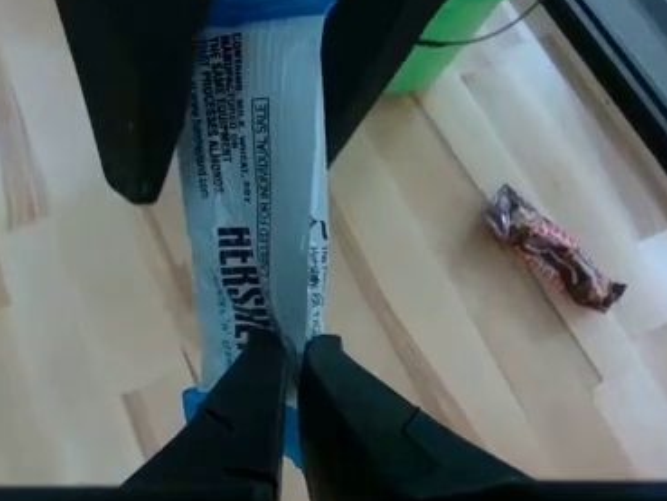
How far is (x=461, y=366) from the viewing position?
0.376 m

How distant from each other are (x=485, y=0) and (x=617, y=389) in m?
0.244

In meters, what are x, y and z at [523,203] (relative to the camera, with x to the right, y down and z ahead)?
(0.121, -0.030, 0.408)

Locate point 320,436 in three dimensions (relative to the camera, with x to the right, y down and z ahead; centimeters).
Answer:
(-0.2, 2.7, 8.6)

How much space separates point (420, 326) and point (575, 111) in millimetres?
208

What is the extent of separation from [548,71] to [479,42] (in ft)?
0.181

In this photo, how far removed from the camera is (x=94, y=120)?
0.092 m

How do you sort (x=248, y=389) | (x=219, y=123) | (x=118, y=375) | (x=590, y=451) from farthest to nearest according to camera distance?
(x=590, y=451) > (x=118, y=375) > (x=219, y=123) > (x=248, y=389)

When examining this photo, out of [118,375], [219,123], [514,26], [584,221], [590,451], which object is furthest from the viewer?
[514,26]

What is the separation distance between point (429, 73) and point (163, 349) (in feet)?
0.828

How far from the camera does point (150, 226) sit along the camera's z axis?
0.375 metres

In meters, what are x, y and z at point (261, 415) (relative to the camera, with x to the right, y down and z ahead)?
(-0.009, 0.021, 0.073)

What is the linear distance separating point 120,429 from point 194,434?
0.961ft

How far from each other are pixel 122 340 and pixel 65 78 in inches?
7.87

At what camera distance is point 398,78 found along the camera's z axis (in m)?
0.409

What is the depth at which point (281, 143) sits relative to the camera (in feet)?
0.327

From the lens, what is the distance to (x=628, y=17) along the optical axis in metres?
1.692

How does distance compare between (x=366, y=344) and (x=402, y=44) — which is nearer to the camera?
(x=402, y=44)

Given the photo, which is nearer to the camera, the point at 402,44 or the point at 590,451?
the point at 402,44

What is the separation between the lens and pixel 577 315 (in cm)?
40.1

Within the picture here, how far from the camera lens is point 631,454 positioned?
1.224 ft

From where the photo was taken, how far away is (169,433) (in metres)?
0.331

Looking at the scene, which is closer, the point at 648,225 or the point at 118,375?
the point at 118,375
